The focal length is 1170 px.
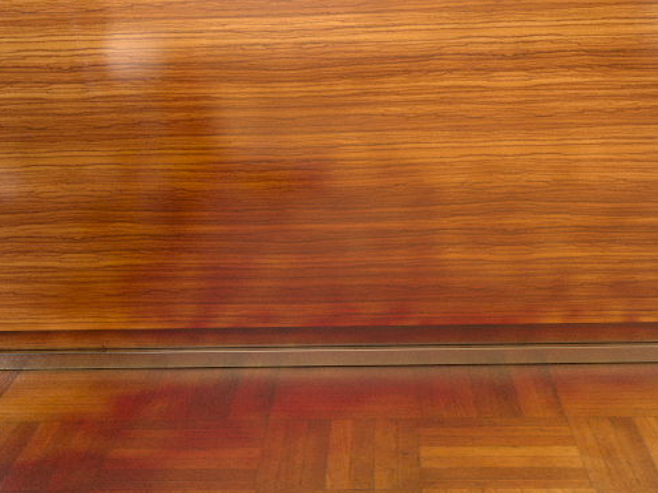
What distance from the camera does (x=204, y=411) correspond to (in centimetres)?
216

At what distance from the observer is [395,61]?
2168mm

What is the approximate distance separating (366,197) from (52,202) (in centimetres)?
61

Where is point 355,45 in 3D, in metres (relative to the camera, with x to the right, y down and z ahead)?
(0.05, -0.37, 2.16)

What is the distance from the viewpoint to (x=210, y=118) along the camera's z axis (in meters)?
2.21

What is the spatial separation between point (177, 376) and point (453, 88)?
30.5 inches

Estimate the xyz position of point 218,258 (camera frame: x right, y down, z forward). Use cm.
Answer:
(-21, 2, 229)

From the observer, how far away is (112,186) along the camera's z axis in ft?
7.41

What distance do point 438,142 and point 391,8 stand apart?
0.27 metres

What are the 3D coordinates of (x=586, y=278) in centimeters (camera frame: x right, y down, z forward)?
(49, 6, 227)

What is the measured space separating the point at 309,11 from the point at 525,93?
43 centimetres

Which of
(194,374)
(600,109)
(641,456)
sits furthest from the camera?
(194,374)

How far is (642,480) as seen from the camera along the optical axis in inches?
73.6

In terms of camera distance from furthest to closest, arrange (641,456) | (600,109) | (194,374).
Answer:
1. (194,374)
2. (600,109)
3. (641,456)

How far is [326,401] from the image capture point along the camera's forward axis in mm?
2187

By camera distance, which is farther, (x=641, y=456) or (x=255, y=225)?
(x=255, y=225)

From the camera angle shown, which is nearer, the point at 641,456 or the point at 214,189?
the point at 641,456

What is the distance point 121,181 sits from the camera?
7.40ft

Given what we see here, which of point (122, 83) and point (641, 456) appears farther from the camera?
point (122, 83)

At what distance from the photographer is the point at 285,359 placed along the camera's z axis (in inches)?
92.6

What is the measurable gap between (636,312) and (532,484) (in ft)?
1.81

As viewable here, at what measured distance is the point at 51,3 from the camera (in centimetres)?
216

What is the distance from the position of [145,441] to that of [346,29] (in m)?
0.82
